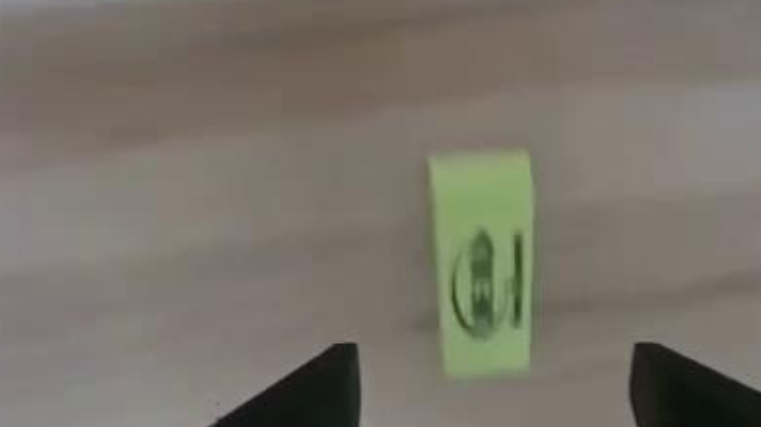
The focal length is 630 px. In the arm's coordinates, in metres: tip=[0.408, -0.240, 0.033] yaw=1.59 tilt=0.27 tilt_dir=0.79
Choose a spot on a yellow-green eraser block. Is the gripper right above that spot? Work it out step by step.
Yellow-green eraser block: at (482, 181)
Going straight down, the gripper lands at: (464, 286)
Error right in the image ≈ 0.004 m
Error up in the image ≈ 0.022 m
Image right, in the arm's axes = (cos(yaw), sin(yaw)) = (cos(1.59), sin(1.59)) = (-0.019, 1.000)
Image up, in the arm's axes = (-sin(yaw), cos(yaw)) = (-1.000, -0.019)
Move = error right × image right + error up × image up = 0.004 × (-0.019, 1.000) + 0.022 × (-1.000, -0.019) = (-0.022, 0.004) m
New position = tip + move = (0.408, -0.240) + (-0.022, 0.004) = (0.386, -0.236) m
Length of the move = √((-0.022)² + 0.004²) = 0.022 m
Lined up (within 0.02 m)? 0.022 ≥ 0.02, so no
